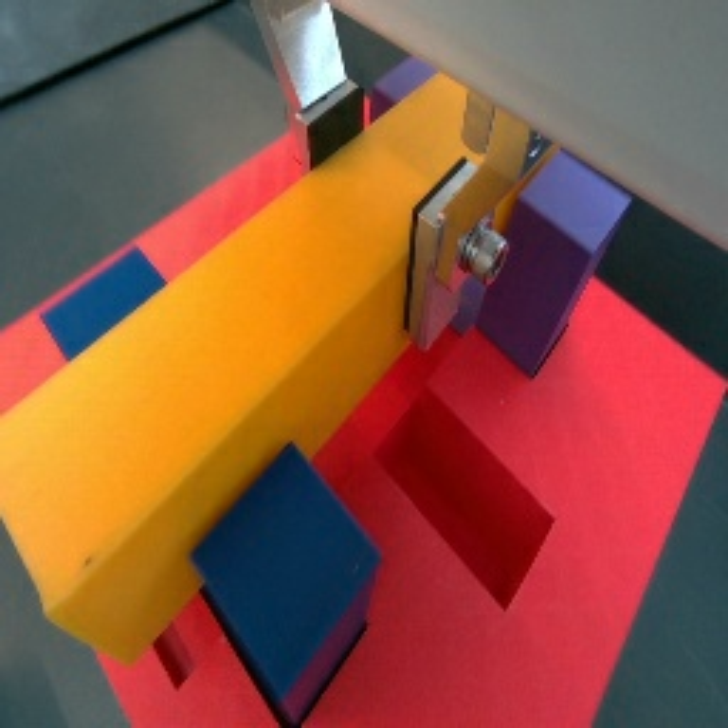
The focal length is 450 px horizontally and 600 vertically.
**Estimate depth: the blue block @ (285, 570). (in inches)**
Roughly 3.7 inches.

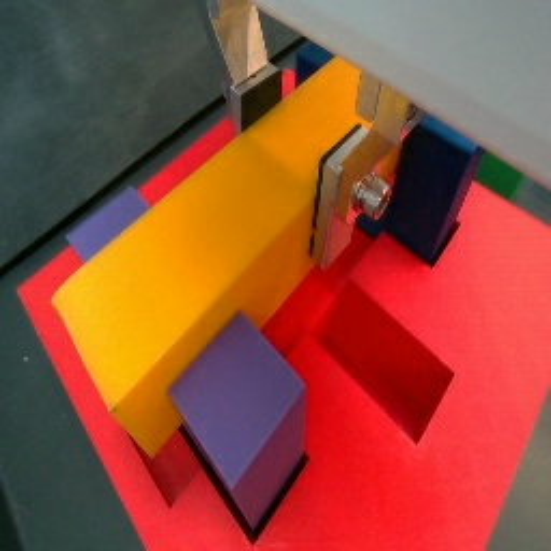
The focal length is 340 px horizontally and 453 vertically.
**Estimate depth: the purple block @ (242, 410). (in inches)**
Roughly 3.7 inches.

